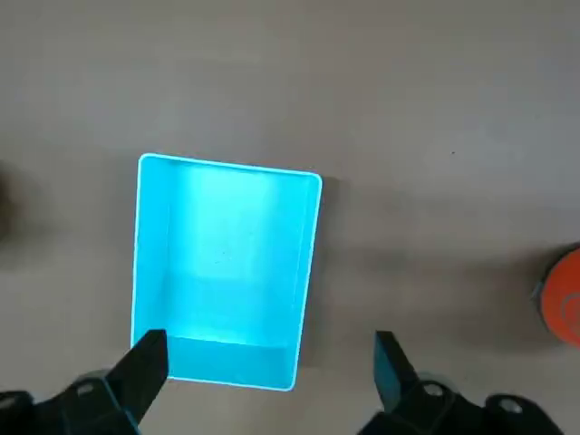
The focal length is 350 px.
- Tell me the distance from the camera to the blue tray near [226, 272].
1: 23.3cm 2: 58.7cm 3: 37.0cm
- 2: 58.7cm
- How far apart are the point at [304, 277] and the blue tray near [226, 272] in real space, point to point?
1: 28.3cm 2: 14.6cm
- 2: 14.6cm
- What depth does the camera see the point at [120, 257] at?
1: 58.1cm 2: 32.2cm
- 1: 58.1cm
